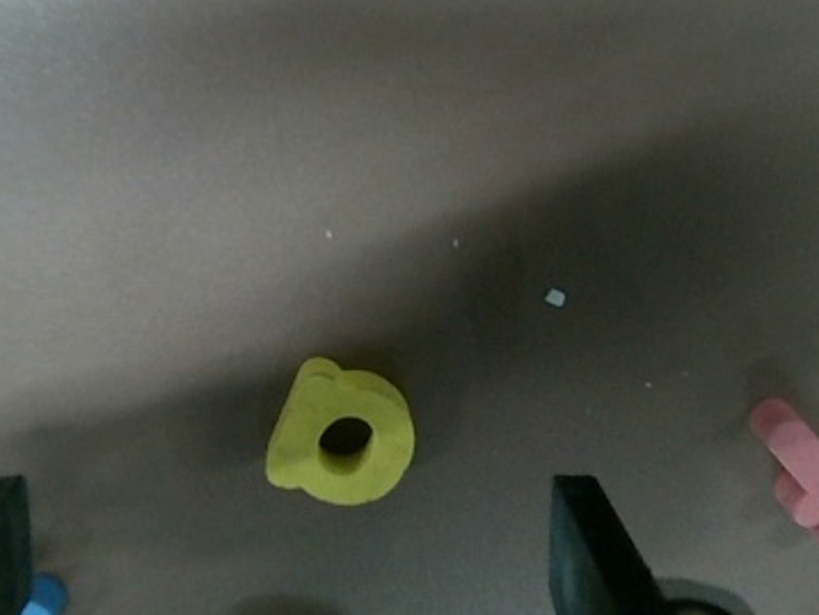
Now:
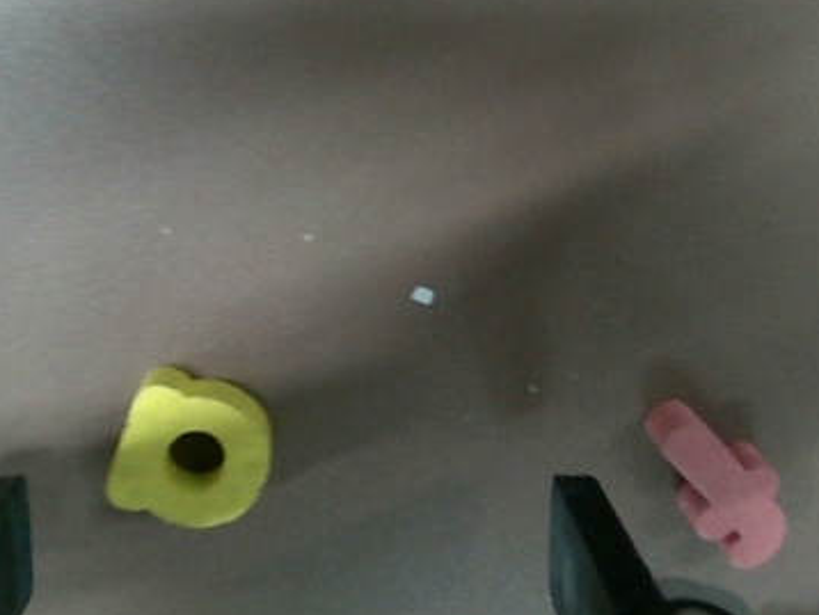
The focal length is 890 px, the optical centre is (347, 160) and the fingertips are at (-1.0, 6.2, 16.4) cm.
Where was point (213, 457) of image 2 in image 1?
[361, 440]
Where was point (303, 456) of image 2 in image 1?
[440, 441]
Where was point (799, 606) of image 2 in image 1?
out of view
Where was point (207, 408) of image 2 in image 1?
[359, 396]
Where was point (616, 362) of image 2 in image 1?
[722, 361]
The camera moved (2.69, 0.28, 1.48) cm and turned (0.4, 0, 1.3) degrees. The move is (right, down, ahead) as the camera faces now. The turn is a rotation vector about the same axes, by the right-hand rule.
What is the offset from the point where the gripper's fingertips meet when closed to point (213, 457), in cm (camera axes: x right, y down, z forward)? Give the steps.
Same point in image 1: (361, 440)
Lens distortion: small
With the camera's turn undone = (361, 440) rotated by (-0.4, 0, -1.3) degrees = (367, 446)
Parallax in x = 367 - 213 = 154 px
Pixels from centre = 367 - 347 = 20 px
Depth = (focal length × move right - pixels from centre × move ahead) / parallax = (890 × 2.69 - 20 × 1.48) / 154 = (2394.1 - 29.6) / 154 = 2364.5 / 154 = 15.4 cm
Right of the camera = (x - centre x) × depth / focal length = (213 - 347) × 15.4 / 890 = -2.3 cm
Down from the camera = (y - centre y) × depth / focal length = (457 - 160) × 15.4 / 890 = 5.1 cm
Offset = (right, down, depth) - fingertips = (-2.3, 5.1, 15.4) - (-1.0, 6.2, 16.4) = (-1.3, -1.1, -1.0) cm
Is that point where the fingertips would close? maybe
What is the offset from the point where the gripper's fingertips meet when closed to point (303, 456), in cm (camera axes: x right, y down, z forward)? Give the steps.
Same point in image 1: (440, 441)
Lens distortion: small
With the camera's turn undone = (440, 441) rotated by (-0.4, 0, -1.3) degrees = (447, 446)
Parallax in x = 447 - 303 = 144 px
Pixels from centre = 447 - 347 = 100 px
Depth = (focal length × move right - pixels from centre × move ahead) / parallax = (890 × 2.69 - 100 × 1.48) / 144 = (2394.1 - 148) / 144 = 2246.1 / 144 = 15.6 cm
Right of the camera = (x - centre x) × depth / focal length = (303 - 347) × 15.6 / 890 = -0.8 cm
Down from the camera = (y - centre y) × depth / focal length = (456 - 160) × 15.6 / 890 = 5.2 cm
Offset = (right, down, depth) - fingertips = (-0.8, 5.2, 15.6) - (-1.0, 6.2, 16.4) = (0.2, -1.0, -0.8) cm
Is that point where the fingertips would close? maybe
